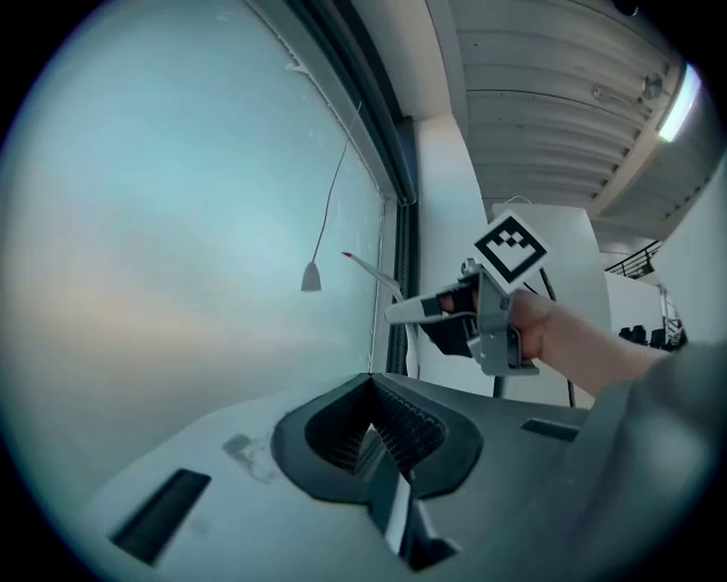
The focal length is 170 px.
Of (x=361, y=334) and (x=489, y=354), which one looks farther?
(x=361, y=334)

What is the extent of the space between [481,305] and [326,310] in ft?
0.812

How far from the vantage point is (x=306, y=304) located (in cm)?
26.2

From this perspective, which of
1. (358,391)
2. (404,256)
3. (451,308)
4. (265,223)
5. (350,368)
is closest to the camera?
(358,391)

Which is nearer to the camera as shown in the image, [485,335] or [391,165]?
[485,335]

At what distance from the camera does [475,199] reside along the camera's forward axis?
542 millimetres

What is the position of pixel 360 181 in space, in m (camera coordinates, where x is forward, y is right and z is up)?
(0.422, -0.019, 0.298)

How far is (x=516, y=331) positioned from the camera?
0.137 meters

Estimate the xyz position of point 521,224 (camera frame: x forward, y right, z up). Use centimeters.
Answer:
(12.5, 14.7, 6.3)

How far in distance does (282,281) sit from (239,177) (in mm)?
141

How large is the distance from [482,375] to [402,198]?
2.010ft

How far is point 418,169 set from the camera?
0.679 metres

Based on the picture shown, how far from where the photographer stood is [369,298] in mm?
476

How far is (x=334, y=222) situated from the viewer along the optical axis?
32.6 centimetres

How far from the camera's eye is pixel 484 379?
1.351 feet

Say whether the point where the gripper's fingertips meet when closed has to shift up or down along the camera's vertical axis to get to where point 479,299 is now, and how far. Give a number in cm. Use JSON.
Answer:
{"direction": "up", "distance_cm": 4.5}

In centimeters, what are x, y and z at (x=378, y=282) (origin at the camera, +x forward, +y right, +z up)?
(52.0, 3.4, 2.4)

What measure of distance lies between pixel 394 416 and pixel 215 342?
181 mm

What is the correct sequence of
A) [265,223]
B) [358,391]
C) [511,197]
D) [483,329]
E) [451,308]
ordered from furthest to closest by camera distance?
[511,197], [265,223], [451,308], [483,329], [358,391]

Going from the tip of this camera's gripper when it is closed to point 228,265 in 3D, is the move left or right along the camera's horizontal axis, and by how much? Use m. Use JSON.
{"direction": "left", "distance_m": 0.156}

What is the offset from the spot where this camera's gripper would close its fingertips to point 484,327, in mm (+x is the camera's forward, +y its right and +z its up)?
(30, 100, 19)

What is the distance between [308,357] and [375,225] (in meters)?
0.415

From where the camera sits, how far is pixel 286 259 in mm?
227

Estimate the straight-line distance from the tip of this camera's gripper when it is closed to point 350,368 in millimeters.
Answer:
303

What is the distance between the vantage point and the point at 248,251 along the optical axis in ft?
0.570

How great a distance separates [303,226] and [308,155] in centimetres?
13.5
